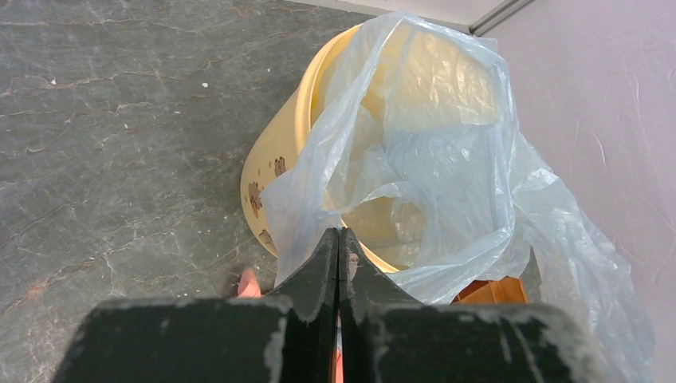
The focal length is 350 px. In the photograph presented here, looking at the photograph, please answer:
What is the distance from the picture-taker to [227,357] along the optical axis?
0.03 m

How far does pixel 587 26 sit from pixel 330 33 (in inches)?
19.79

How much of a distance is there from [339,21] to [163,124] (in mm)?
352

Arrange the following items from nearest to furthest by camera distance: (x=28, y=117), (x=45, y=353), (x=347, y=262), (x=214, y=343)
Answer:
(x=214, y=343)
(x=347, y=262)
(x=45, y=353)
(x=28, y=117)

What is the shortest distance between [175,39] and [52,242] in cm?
28.0

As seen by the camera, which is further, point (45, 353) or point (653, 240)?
point (653, 240)

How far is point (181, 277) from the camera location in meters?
0.40

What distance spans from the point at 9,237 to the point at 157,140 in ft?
0.54

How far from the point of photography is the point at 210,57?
1.527 ft

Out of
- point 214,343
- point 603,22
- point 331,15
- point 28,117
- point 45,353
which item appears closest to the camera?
point 214,343

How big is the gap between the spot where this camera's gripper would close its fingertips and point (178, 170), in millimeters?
337

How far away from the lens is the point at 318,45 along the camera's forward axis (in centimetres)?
56.4

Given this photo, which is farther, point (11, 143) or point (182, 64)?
point (182, 64)

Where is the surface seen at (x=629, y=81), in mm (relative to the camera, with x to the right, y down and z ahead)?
(518, -201, 619)

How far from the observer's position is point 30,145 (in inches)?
13.74

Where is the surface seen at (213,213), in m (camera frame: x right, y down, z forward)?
(-0.163, 0.026, 0.429)

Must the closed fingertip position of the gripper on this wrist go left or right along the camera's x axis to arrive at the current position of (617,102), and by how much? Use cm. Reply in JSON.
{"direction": "right", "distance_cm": 51.4}

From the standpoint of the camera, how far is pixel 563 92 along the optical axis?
70.8 centimetres

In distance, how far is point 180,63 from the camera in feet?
1.45

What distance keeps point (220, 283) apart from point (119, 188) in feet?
0.51

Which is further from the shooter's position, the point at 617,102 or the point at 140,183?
the point at 617,102

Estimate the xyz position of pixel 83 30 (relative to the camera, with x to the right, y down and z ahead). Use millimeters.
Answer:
(-300, -187, 393)

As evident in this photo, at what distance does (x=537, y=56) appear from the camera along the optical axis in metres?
0.74

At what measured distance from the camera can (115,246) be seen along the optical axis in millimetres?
370

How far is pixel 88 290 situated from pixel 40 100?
20.6 cm

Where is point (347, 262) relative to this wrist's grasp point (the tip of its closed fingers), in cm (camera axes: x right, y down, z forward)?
(0.3, 0.2, -4.7)

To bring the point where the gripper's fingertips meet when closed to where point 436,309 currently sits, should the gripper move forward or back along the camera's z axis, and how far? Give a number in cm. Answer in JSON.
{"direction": "back", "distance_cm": 11.7}
